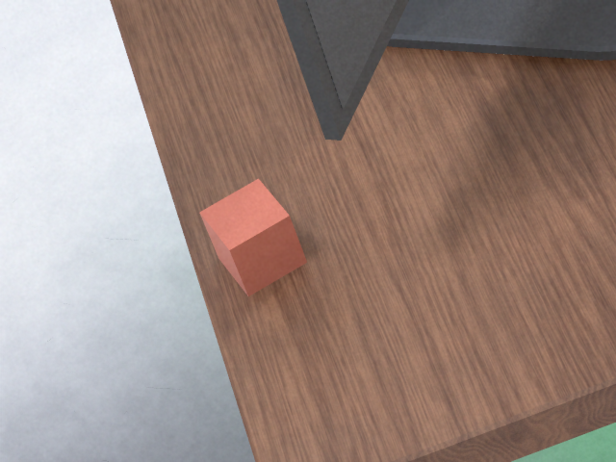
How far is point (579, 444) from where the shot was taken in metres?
2.105

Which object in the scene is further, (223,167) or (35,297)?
(35,297)

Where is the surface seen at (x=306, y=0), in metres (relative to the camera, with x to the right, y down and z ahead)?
(-0.001, -0.100, 0.961)

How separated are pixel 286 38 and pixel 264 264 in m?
0.187

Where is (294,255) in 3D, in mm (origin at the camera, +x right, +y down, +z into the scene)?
(-7, 12, 1109)

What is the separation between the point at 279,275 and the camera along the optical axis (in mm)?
1112

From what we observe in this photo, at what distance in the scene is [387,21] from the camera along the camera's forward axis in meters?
1.044

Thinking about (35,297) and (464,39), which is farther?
(35,297)

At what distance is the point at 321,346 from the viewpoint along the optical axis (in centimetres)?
107.4

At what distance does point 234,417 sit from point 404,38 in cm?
108.5

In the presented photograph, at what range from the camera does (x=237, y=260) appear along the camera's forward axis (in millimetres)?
1092

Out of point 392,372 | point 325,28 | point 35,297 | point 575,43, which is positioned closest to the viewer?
point 325,28

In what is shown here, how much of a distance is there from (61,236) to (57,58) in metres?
0.313

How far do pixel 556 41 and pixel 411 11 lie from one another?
0.090 metres

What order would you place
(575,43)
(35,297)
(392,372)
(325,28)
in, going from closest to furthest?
(325,28) < (392,372) < (575,43) < (35,297)

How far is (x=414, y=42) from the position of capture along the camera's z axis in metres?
1.201

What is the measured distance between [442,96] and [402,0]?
12.6 cm

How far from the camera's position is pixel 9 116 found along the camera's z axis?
266.0cm

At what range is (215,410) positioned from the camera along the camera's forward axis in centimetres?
225.2

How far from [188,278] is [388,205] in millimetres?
1277

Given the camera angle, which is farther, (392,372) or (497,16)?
(497,16)

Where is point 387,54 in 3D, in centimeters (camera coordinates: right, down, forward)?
(4.3, -9.6, 121.0)

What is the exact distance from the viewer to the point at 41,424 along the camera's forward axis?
230.0 centimetres
